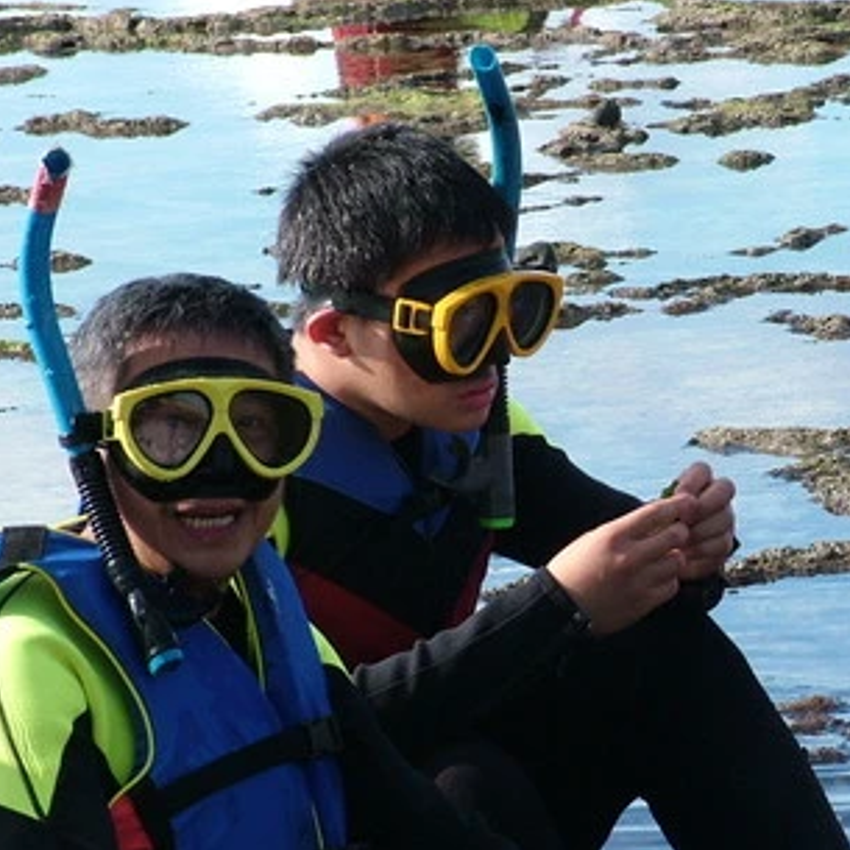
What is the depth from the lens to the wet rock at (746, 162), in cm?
1886.7
